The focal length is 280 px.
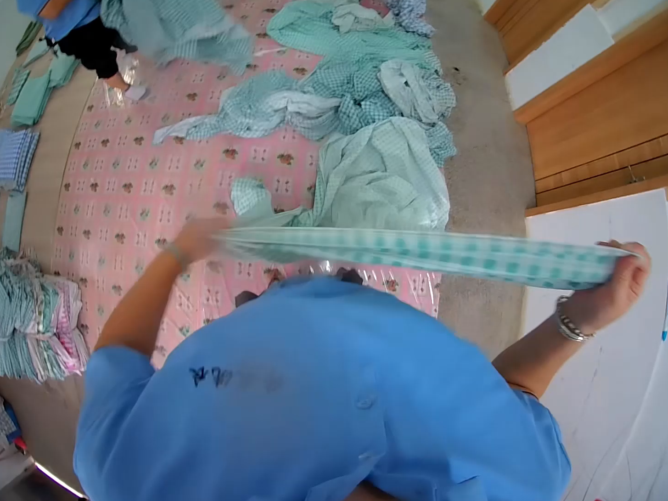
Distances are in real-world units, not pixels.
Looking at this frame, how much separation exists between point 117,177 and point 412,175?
1654mm

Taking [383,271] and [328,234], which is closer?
[328,234]

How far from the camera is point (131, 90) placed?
1.213 metres

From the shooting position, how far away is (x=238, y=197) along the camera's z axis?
126.6 cm

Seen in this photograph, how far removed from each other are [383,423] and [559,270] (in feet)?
0.675

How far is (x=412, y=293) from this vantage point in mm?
1402

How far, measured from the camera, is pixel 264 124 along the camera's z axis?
1280 millimetres

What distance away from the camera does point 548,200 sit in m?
1.715

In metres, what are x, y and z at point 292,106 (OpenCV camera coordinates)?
(-0.210, -0.719, 1.270)

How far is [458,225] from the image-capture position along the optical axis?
5.547 ft

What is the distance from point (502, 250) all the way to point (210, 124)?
149.2 cm

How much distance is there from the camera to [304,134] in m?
1.374

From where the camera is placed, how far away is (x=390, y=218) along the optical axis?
52.07 inches

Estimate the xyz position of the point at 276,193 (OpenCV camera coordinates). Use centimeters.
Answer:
(-28.2, -27.6, 133.5)

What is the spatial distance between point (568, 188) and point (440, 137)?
1.241 meters

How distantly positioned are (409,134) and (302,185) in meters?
0.594

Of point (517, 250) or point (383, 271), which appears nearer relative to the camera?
point (517, 250)

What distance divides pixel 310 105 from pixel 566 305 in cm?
135.9

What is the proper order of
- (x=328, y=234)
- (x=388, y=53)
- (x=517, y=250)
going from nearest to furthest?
(x=517, y=250) < (x=328, y=234) < (x=388, y=53)

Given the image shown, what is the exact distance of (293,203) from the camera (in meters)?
1.343

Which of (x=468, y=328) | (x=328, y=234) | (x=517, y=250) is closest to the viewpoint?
(x=517, y=250)

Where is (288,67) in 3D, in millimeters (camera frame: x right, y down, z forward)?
(-262, -1059, 1371)

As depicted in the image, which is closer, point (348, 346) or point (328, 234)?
point (348, 346)
